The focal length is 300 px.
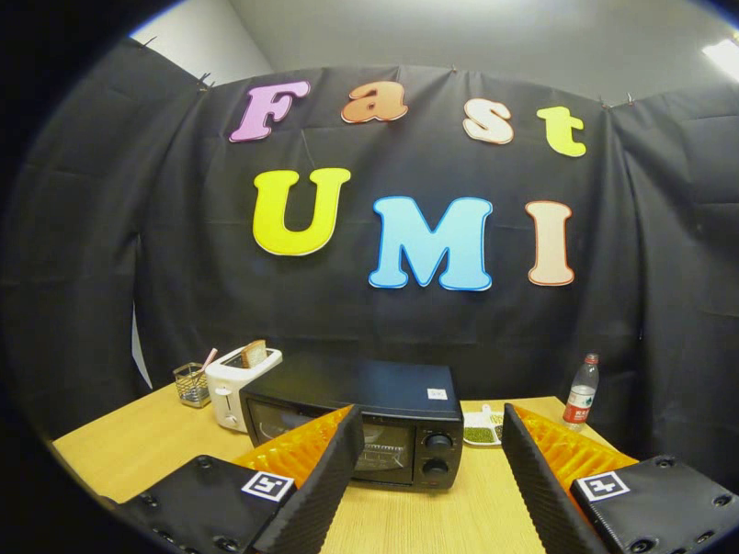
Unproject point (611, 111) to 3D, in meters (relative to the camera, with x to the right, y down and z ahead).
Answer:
(0.960, -0.873, 0.784)

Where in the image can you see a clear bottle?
(581, 392)

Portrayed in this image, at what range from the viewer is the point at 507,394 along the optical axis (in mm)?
783

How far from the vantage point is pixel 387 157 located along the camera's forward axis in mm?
887

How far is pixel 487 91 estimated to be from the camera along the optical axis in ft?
2.88

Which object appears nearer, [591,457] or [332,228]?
[591,457]

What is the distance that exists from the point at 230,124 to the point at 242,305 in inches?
31.96

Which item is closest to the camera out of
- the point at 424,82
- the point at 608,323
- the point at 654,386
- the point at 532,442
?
the point at 532,442

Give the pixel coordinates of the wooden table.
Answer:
(414, 539)

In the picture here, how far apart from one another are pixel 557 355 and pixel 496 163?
74.0cm

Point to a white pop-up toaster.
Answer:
[239,385]

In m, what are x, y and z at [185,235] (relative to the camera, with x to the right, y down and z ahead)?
(-0.677, -0.176, 0.930)

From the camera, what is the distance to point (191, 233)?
0.93 m

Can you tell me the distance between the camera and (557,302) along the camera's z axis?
78.9 cm

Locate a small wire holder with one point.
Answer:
[192,385]

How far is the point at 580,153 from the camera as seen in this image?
820 mm

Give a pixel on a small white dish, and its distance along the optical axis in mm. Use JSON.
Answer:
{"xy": [483, 432], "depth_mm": 517}

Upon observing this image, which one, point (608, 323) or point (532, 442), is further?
point (608, 323)

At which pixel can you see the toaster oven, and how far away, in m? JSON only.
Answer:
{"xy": [390, 391], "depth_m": 0.421}

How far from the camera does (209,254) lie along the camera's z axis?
91.5 cm

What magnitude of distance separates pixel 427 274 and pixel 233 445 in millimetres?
704

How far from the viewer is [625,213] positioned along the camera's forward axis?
721mm

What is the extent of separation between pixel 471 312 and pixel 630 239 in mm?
612
